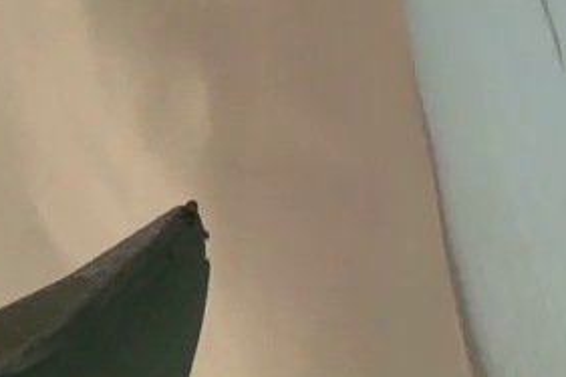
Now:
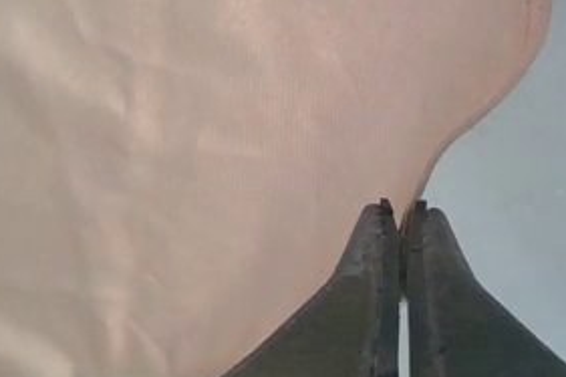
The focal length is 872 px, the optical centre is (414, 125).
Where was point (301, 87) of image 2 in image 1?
out of view
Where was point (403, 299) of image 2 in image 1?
on the gripper
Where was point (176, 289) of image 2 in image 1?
out of view
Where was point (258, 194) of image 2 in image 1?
out of view
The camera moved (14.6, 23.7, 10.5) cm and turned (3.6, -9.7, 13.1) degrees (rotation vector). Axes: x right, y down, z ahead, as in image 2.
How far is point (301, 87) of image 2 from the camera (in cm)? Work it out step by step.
Same point in image 1: out of view, so can't triangulate
Depth by eye ~ 22.1 cm
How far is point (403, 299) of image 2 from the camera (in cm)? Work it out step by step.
Same point in image 1: it moves with the camera, so can't triangulate
Depth by eye ~ 10.5 cm
